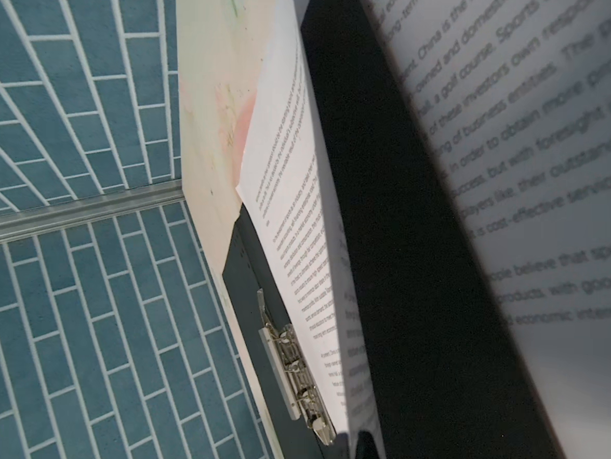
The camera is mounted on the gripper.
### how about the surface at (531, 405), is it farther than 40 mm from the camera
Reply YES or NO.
YES.

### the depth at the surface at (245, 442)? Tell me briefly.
The scene depth at the surface at (245, 442) is 673 mm.

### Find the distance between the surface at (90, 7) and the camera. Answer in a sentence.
Measured from the camera, the surface at (90, 7) is 376 mm away.

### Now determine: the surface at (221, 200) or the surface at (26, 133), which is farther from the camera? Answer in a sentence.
Between the surface at (221, 200) and the surface at (26, 133), the more distant from the lens is the surface at (26, 133).

